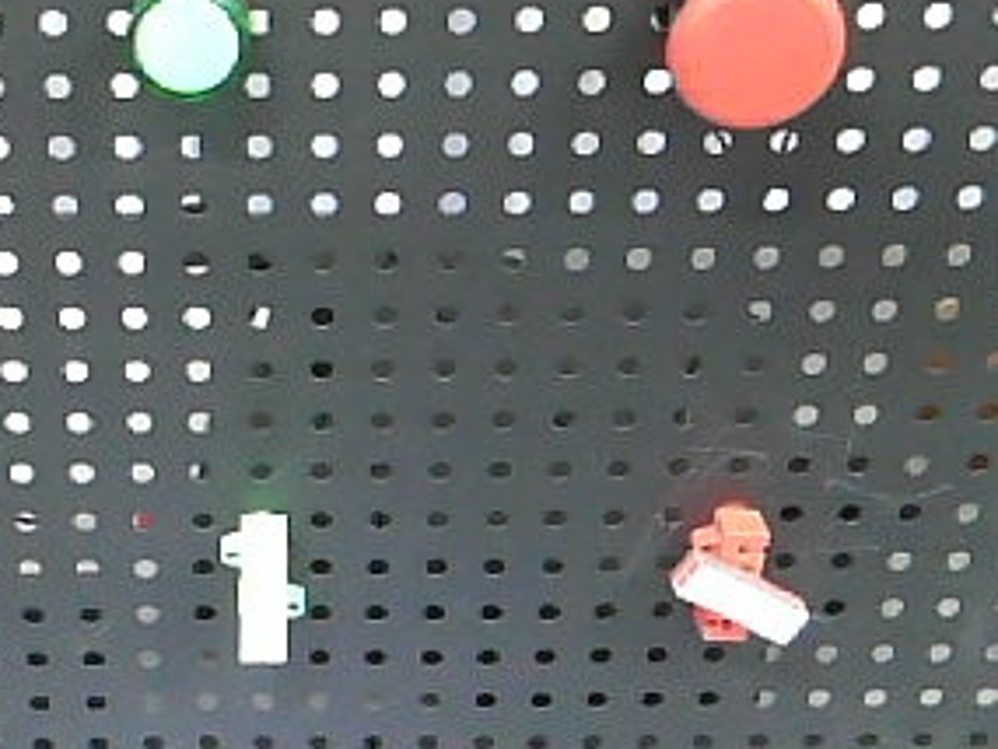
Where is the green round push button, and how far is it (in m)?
(190, 36), 0.389 m
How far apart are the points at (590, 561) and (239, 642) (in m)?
0.099
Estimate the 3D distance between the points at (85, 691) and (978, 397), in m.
0.257
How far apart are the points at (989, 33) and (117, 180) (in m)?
0.210
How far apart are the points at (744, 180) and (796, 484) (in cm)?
9.4
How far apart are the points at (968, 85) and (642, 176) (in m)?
0.080
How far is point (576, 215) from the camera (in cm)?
42.1
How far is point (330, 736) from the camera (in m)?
0.498
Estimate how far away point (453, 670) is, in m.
0.486
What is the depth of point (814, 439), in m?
0.455
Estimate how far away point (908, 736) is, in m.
0.501
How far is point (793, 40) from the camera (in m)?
0.379
